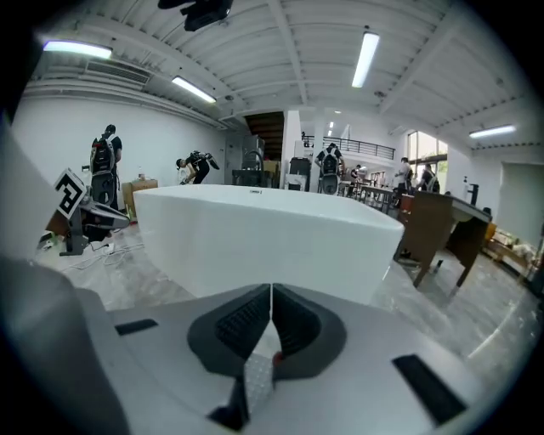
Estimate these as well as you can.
Farther one, the surface at (367, 257) or the surface at (167, 139)?
Answer:
surface at (167, 139)
closer one? the surface at (235, 226) / the surface at (324, 170)
Answer:
surface at (235, 226)
Relative to the camera, is the surface at (164, 145) farther off than the surface at (212, 110)? Yes or no?
Answer:
No.
